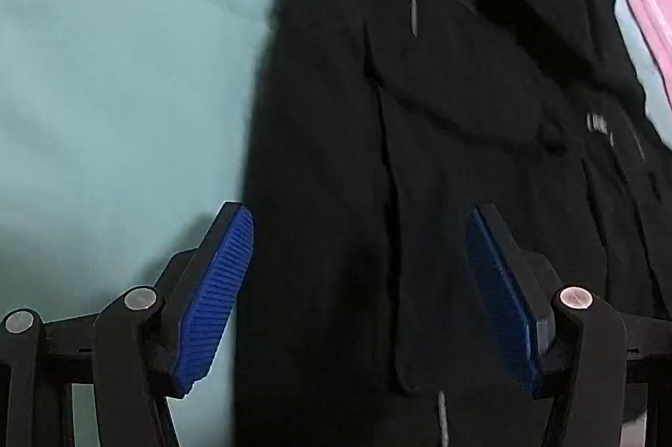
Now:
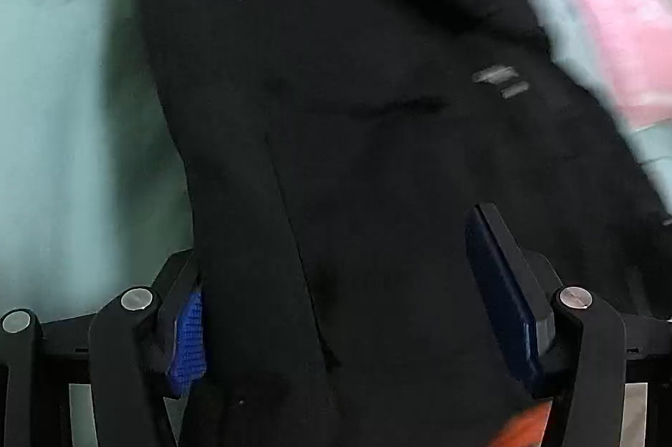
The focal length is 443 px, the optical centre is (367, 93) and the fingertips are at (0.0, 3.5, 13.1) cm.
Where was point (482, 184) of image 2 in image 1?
[589, 224]
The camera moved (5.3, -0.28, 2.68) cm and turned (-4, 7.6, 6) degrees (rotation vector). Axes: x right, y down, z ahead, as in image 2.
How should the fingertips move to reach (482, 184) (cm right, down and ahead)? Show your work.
In image 1: (589, 224)
Lens distortion: too large to triangulate
Depth by eye ≈ 24.8 cm
Right of the camera ≈ 6.7 cm
Down from the camera ≈ 5.3 cm
From the fingertips = (right, down, depth) - fingertips = (6.7, 5.3, 24.8) - (0.0, 3.5, 13.1) = (6.7, 1.8, 11.7) cm
Between the fingers? no
